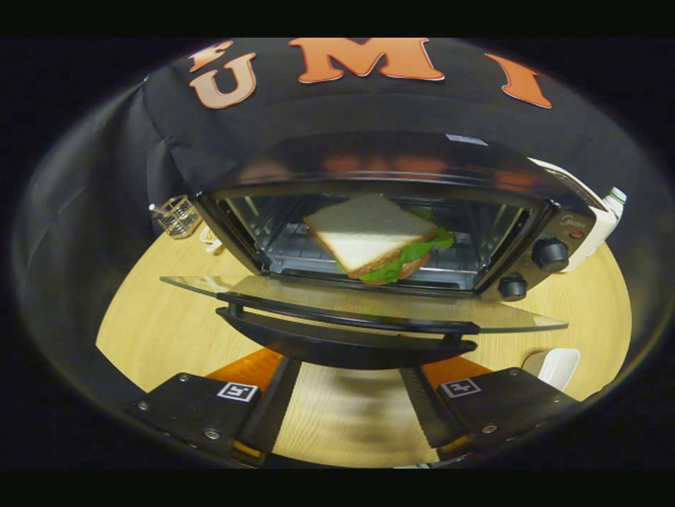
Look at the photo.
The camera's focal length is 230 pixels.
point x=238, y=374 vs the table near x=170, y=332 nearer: point x=238, y=374
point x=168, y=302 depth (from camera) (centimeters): 37.1
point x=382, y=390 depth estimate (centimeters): 20.3
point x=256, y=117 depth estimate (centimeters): 52.7
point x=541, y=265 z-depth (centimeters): 13.8
